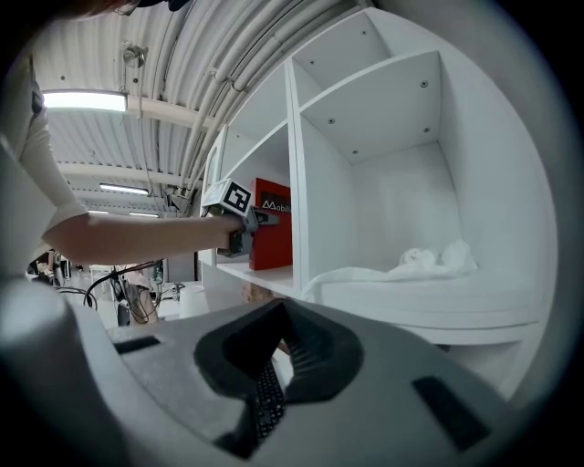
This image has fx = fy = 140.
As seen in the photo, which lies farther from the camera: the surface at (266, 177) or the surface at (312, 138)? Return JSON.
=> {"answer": "surface at (266, 177)"}
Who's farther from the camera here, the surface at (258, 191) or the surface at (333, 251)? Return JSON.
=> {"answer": "surface at (258, 191)"}
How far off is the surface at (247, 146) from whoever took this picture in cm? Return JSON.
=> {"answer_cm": 59.8}
